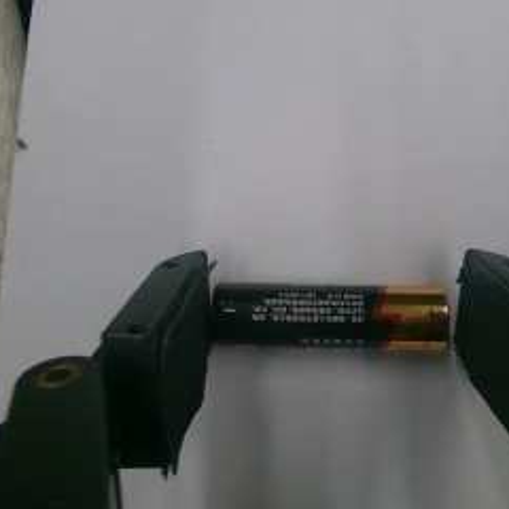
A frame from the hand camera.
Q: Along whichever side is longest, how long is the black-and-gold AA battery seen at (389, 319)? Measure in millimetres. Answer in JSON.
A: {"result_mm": 49}
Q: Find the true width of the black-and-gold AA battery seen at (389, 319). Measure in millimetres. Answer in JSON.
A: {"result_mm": 13}
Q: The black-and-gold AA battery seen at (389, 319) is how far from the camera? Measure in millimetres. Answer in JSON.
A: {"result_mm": 95}
